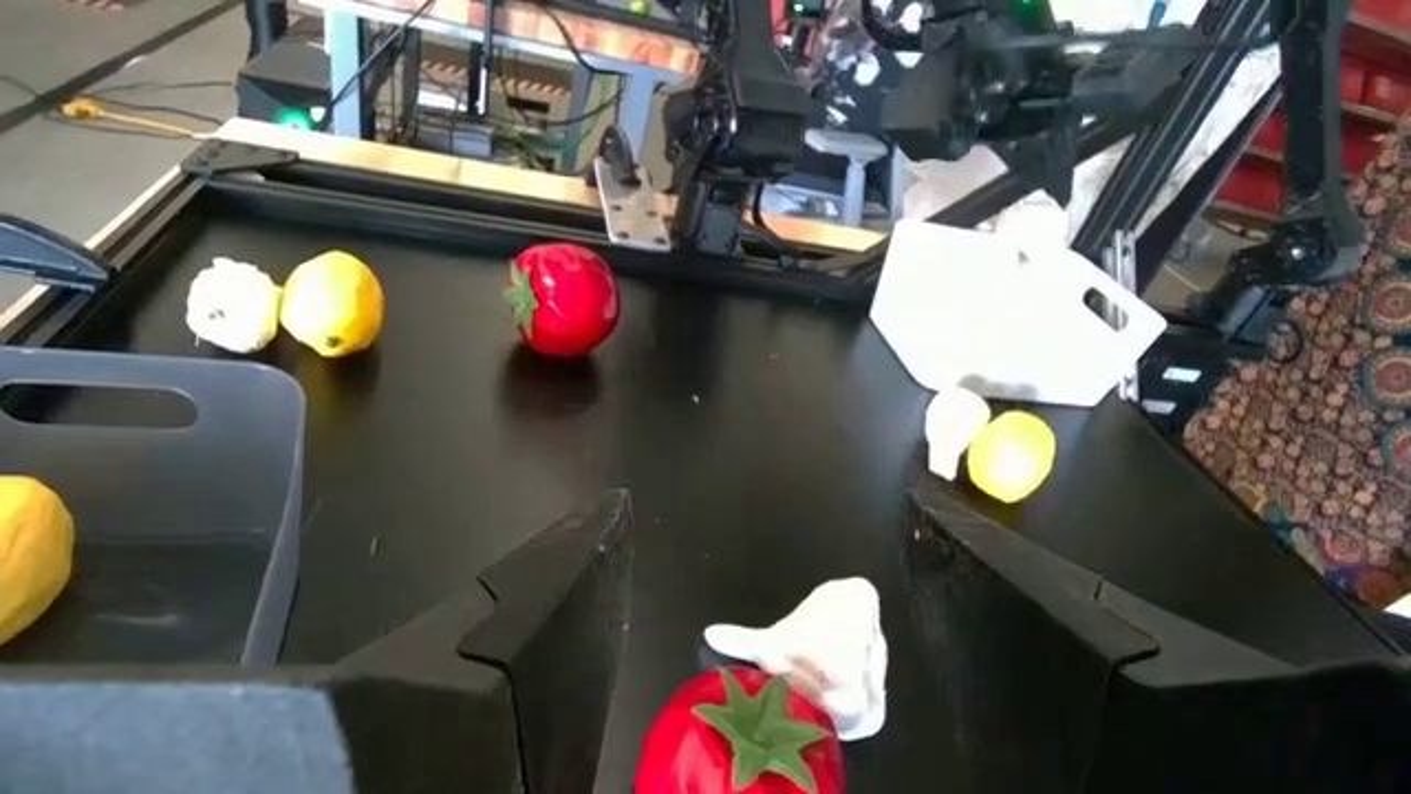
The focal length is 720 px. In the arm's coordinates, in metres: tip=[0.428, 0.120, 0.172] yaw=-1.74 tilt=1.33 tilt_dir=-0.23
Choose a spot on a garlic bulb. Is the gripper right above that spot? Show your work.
Garlic bulb: pixel (823, 647)
Spot straight below the gripper: below the image
Gap right in the image ≈ 0.061 m
Gap up in the image ≈ 0.088 m
Image right, in the arm's axes = (cos(yaw), sin(yaw)) = (cos(-1.74), sin(-1.74)) = (-0.168, -0.986)
Image up, in the arm's axes = (-sin(yaw), cos(yaw)) = (0.986, -0.168)
Move = gap right × image right + gap up × image up = 0.061 × (-0.168, -0.986) + 0.088 × (0.986, -0.168) = (0.077, -0.075) m
Target = tip + move = (0.428, 0.120) + (0.077, -0.075) = (0.505, 0.045) m
Length of the move = √(0.077² + (-0.075)²) = 0.107 m
Lined up (within 0.02 m)? 0.107 ≥ 0.02, so no
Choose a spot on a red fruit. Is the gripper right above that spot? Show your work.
Red fruit: pixel (750, 731)
Spot straight below the gripper: below the image
Gap right in the image ≈ 0.026 m
Gap up in the image ≈ 0.038 m
Image right, in the arm's axes = (cos(yaw), sin(yaw)) = (cos(-1.74), sin(-1.74)) = (-0.168, -0.986)
Image up, in the arm's axes = (-sin(yaw), cos(yaw)) = (0.986, -0.168)
Move = gap right × image right + gap up × image up = 0.026 × (-0.168, -0.986) + 0.038 × (0.986, -0.168) = (0.033, -0.032) m
Target = tip + move = (0.428, 0.120) + (0.033, -0.032) = (0.461, 0.088) m
Length of the move = √(0.033² + (-0.032)²) = 0.046 m
Lined up (within 0.02 m)? 0.046 ≥ 0.02, so no
